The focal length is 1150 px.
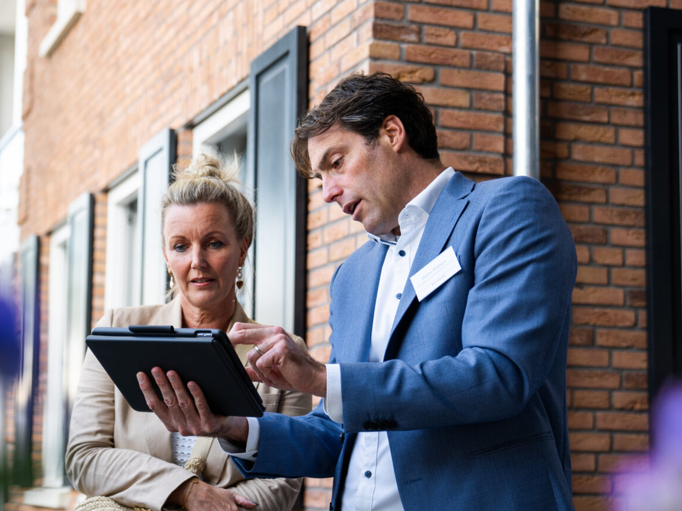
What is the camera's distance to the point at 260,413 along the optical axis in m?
2.33

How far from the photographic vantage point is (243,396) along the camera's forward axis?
230cm

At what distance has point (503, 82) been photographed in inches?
186

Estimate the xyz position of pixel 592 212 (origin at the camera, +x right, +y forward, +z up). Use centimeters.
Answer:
(105, 486, 18)

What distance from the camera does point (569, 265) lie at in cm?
221

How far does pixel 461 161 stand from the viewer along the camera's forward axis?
460 cm

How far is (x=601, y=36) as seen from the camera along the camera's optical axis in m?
4.97

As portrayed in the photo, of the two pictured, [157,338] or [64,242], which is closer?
[157,338]

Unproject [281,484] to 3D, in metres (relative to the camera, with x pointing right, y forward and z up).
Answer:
(-0.15, 2.91, -0.58)

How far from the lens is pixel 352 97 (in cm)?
254

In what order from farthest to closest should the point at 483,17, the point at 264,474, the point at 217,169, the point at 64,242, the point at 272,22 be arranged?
the point at 64,242, the point at 272,22, the point at 483,17, the point at 217,169, the point at 264,474

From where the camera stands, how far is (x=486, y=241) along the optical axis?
7.34 feet

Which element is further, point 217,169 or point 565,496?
point 217,169

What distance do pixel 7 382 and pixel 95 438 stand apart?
2.33 meters

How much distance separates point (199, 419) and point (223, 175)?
3.16 ft

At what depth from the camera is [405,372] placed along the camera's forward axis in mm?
2101

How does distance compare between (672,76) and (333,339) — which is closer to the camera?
(333,339)

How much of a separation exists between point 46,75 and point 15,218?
2562mm

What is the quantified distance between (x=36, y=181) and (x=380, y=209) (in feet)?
30.2

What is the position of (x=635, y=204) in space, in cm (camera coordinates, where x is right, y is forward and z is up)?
(125, 492, 22)

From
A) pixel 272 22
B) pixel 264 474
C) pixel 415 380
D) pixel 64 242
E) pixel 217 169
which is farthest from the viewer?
pixel 64 242

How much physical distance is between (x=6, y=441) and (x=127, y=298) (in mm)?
8054

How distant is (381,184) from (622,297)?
2599 mm
